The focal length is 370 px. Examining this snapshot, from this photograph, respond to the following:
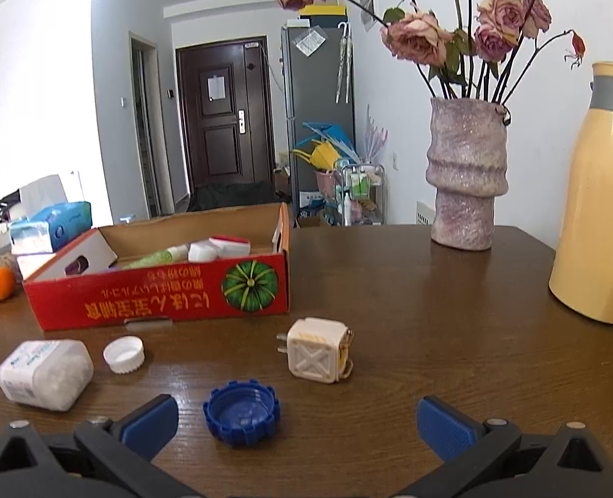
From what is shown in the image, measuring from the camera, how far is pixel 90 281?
35.4 centimetres

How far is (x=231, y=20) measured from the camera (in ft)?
13.172

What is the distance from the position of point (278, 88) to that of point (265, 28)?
858mm

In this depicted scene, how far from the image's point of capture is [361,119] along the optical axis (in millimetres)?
2636

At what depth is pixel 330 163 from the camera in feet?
8.469

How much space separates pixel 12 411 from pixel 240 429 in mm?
242

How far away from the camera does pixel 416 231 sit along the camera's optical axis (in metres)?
0.652

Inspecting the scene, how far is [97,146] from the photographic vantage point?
2.439 metres

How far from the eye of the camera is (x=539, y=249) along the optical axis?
0.566 m

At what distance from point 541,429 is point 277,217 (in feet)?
1.539

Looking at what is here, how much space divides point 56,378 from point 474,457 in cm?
30.9

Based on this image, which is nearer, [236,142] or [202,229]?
[202,229]

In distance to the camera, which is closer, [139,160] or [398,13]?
[398,13]

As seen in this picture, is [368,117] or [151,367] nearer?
[151,367]

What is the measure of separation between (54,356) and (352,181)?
1.830 meters

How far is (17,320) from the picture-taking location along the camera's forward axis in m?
0.410

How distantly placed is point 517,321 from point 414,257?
0.662 feet

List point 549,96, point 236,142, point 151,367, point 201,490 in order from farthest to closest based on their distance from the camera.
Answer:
point 236,142
point 549,96
point 151,367
point 201,490

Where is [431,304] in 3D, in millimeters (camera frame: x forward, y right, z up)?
(394, 141, -60)

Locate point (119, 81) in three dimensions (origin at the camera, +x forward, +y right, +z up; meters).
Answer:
(2.734, -1.628, 1.575)

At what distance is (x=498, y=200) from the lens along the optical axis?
87.7cm

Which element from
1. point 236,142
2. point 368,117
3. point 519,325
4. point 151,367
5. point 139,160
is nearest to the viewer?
point 151,367

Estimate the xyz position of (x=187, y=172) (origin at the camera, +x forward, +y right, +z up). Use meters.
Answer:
(4.724, -1.581, 1.067)
